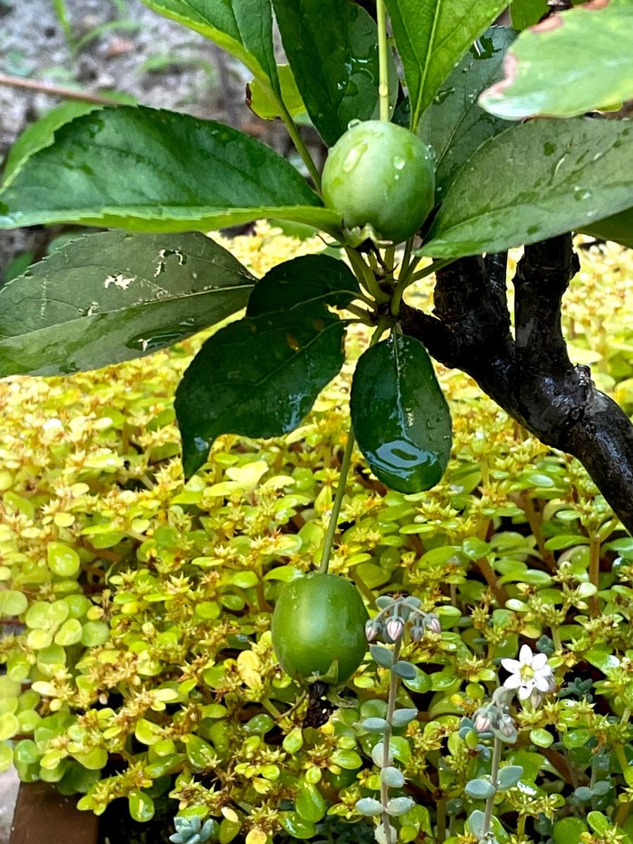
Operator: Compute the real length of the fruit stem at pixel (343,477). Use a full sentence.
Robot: The overall length of the fruit stem at pixel (343,477) works out to 1.8 inches.
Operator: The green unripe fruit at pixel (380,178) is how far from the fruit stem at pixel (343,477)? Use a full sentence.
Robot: Between the fruit stem at pixel (343,477) and the green unripe fruit at pixel (380,178), the distance is 2.3 inches.
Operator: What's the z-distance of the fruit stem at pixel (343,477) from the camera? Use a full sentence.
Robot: The fruit stem at pixel (343,477) lies at roughly 8.5 inches from the camera.
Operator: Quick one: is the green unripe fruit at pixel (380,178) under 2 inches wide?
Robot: Yes
